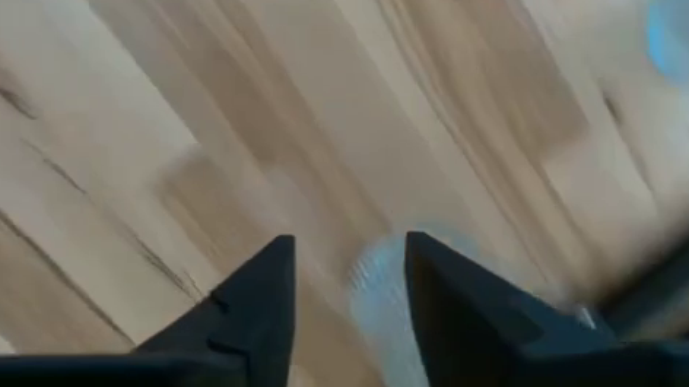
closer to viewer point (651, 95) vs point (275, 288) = Point (275, 288)
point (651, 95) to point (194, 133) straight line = 0.238 metres
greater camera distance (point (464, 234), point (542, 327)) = Point (464, 234)
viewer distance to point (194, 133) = 0.212 metres
